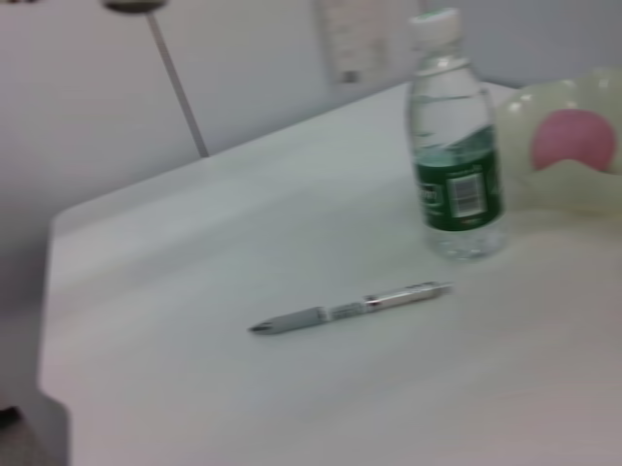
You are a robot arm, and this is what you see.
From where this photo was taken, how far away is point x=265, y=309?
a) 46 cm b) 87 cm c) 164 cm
a)
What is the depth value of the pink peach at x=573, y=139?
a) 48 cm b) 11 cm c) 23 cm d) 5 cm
a)
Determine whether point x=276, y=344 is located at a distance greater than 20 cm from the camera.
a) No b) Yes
b)
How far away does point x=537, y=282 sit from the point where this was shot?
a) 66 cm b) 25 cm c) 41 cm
c)
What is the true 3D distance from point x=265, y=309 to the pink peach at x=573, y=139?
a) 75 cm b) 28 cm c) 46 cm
b)
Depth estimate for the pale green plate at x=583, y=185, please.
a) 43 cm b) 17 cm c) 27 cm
a)
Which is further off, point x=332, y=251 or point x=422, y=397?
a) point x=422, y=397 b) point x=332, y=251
b)
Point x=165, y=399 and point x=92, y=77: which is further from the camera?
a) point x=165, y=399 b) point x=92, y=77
b)
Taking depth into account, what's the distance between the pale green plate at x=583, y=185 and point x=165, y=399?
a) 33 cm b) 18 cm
a)
